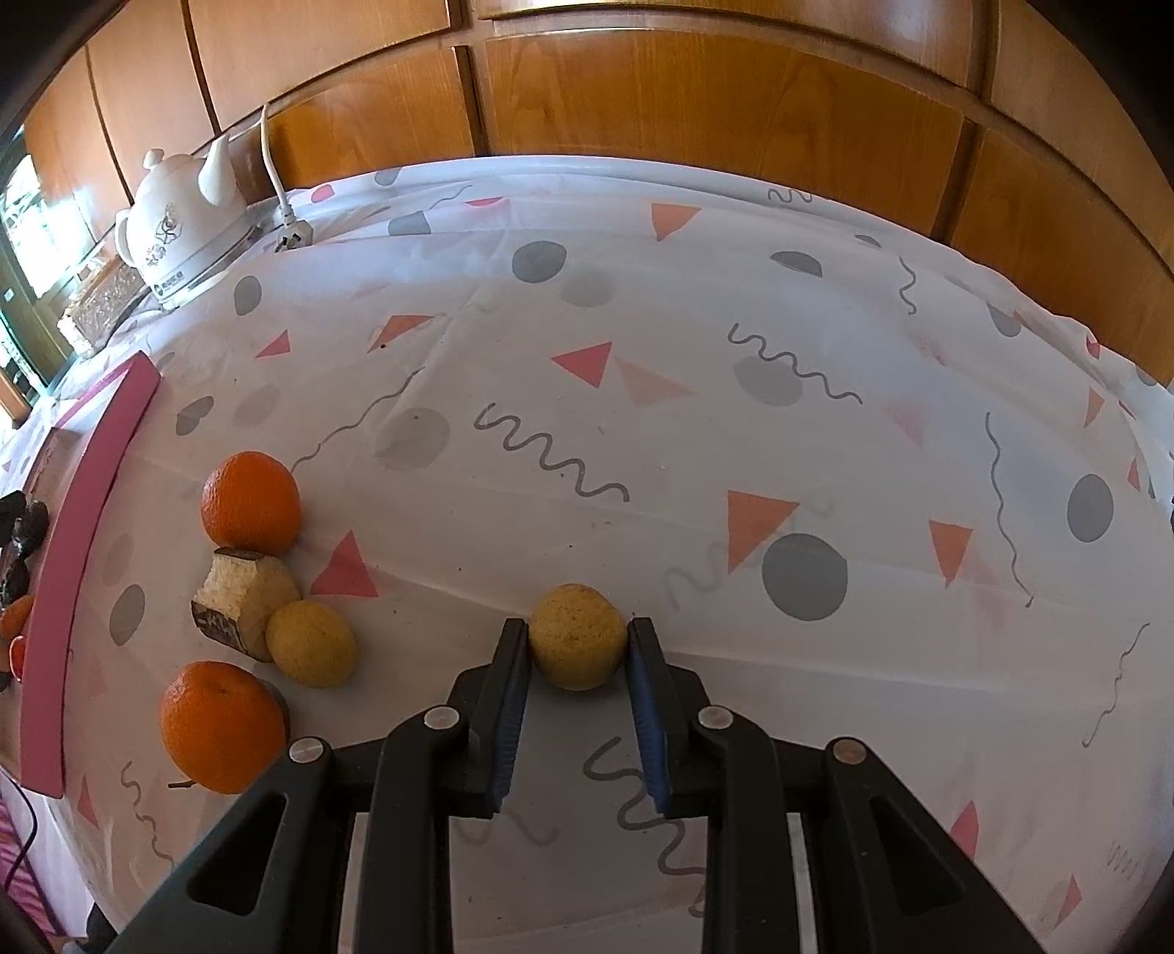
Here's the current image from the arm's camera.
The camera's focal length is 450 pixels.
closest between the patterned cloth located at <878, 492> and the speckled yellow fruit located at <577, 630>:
The speckled yellow fruit
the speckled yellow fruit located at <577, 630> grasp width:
2.6cm
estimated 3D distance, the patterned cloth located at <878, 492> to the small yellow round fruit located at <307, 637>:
19.3cm
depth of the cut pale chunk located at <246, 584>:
10.4cm
